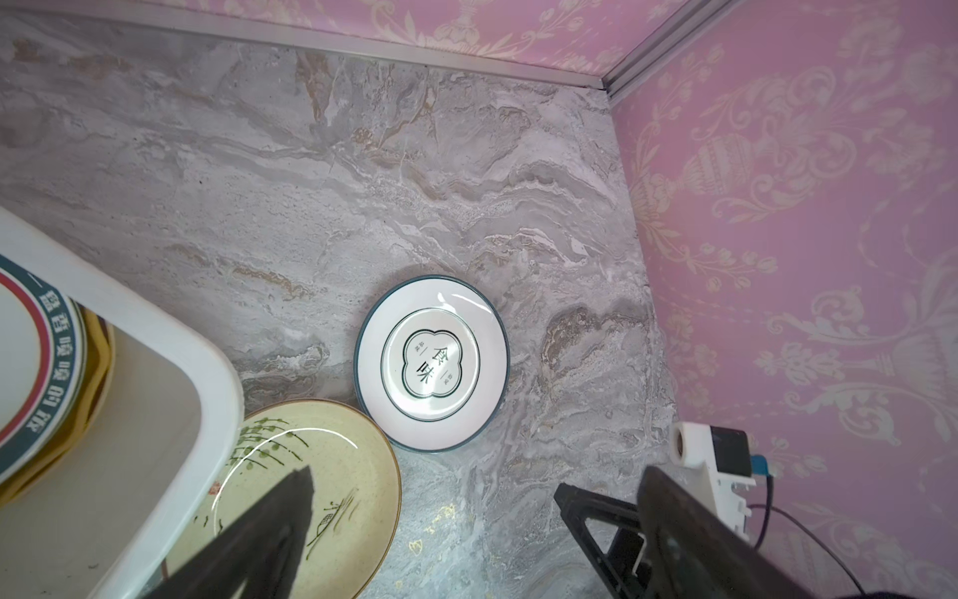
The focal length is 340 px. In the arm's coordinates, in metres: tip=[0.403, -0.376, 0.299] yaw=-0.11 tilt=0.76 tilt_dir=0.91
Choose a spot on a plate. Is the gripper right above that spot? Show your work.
Plate: at (430, 360)
Spot straight below the gripper: (346, 392)
Error right in the image: about 0.087 m
Error up in the image: about 0.029 m
Image right, in the arm's axes = (cos(yaw), sin(yaw)) = (cos(-0.11), sin(-0.11)) = (0.994, -0.110)
Image up, in the arm's axes = (-sin(yaw), cos(yaw)) = (0.110, 0.994)
Move = error right * image right + error up * image up = 0.087 * (0.994, -0.110) + 0.029 * (0.110, 0.994) = (0.090, 0.019) m
Goal = tip + move = (0.403, -0.376) + (0.090, 0.019) = (0.493, -0.357) m
Length of the move = sqrt(0.090^2 + 0.019^2) = 0.092 m
Lined up (within 0.02 m)? 0.092 >= 0.02, so no
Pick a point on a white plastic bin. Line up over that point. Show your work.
White plastic bin: at (91, 531)
Spot straight below the gripper: (346, 392)
Error right in the image: about -0.175 m
Error up in the image: about -0.085 m
Image right, in the arm's axes = (cos(yaw), sin(yaw)) = (cos(-0.11), sin(-0.11)) = (0.994, -0.110)
Image up, in the arm's axes = (-sin(yaw), cos(yaw)) = (0.110, 0.994)
Move = error right * image right + error up * image up = -0.175 * (0.994, -0.110) + (-0.085) * (0.110, 0.994) = (-0.183, -0.065) m
Goal = tip + move = (0.403, -0.376) + (-0.183, -0.065) = (0.220, -0.441) m
Length of the move = sqrt((-0.183)^2 + (-0.065)^2) = 0.194 m
Lined up before the move (within 0.02 m)? 0.194 >= 0.02, so no
